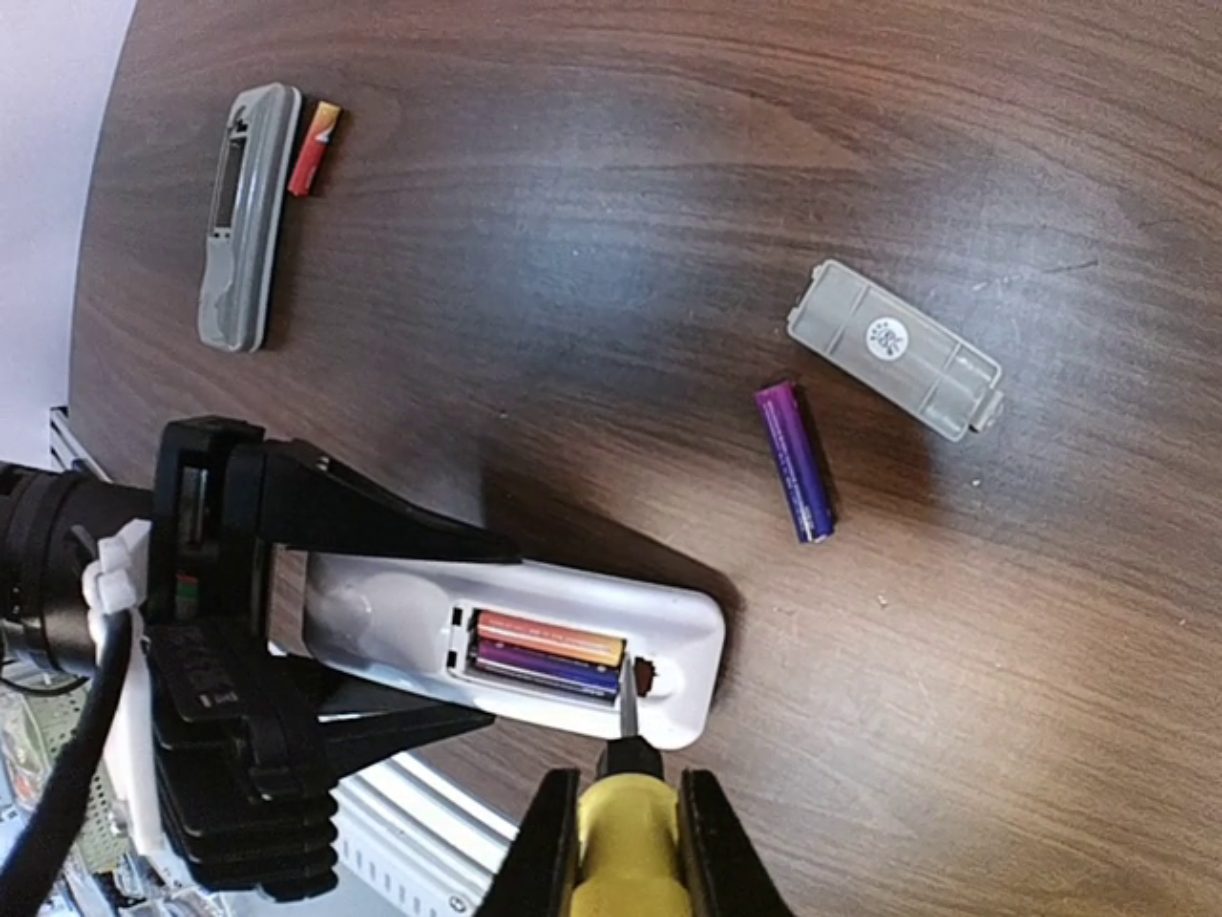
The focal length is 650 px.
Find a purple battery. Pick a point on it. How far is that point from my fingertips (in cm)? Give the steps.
Where the fingertips would meet: pixel (630, 801), depth ≈ 9.2 cm
Purple battery: pixel (778, 402), depth ≈ 16.8 cm
Forward = object depth − fingertip depth = 16.8 − 9.2 = 7.6 cm
Right of the fingertips ≈ 4.0 cm
Down from the fingertips ≈ -6.8 cm
Total distance = √(forward² + right² + down²) = √(7.6² + 4.0² + (-6.8)²) = 11.0 cm
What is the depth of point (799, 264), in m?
0.169
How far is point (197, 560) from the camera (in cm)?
13.0
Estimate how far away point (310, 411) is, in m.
0.269
